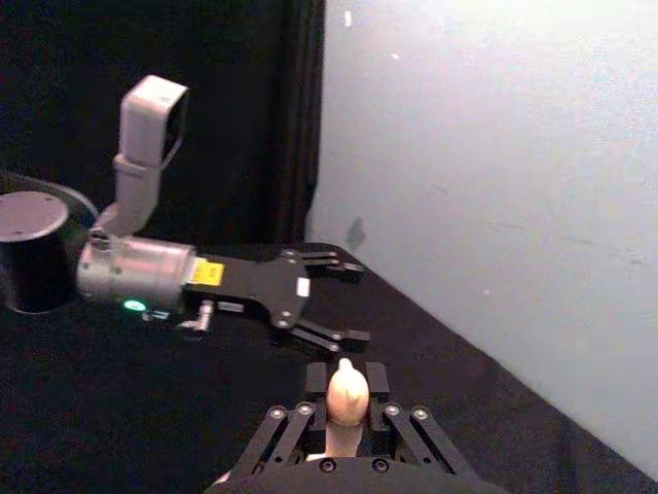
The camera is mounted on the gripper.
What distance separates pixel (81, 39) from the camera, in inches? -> The depth is 29.2 in.
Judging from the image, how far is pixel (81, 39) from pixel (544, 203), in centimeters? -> About 82.7 cm.
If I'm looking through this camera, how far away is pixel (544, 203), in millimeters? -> It's about 441 mm away.
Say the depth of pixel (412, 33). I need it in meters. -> That's 0.624 m.
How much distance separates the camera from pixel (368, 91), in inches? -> I'd estimate 29.2 in.
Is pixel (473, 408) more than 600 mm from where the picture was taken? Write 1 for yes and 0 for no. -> 0
